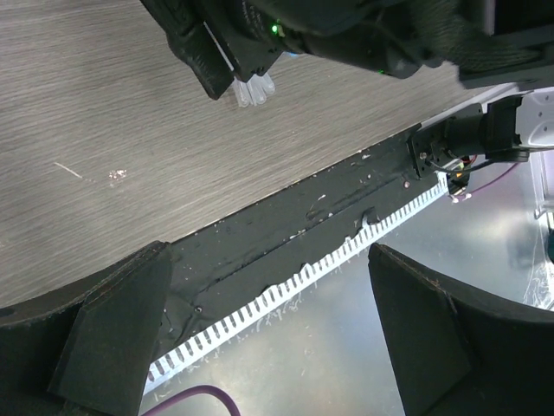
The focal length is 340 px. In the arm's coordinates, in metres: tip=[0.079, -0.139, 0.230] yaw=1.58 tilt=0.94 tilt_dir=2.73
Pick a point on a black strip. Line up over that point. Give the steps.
Black strip: pixel (245, 253)
Going straight down, the gripper lands at: (162, 219)
Offset right in the image: about 0.091 m
Offset up in the image: about -0.042 m
Image right, in the arm's axes = (cos(yaw), sin(yaw)) = (cos(1.58), sin(1.58)) = (-0.009, 1.000)
Image up, in the arm's axes = (-sin(yaw), cos(yaw)) = (-1.000, -0.009)
Move = offset right * image right + offset up * image up = 0.091 * (-0.009, 1.000) + (-0.042) * (-1.000, -0.009) = (0.041, 0.091) m
Target = tip + move = (0.079, -0.139) + (0.041, 0.091) = (0.120, -0.048) m
Length of the move = sqrt(0.041^2 + 0.091^2) = 0.100 m
Lined up before the move (within 0.02 m)? 0.100 >= 0.02, so no
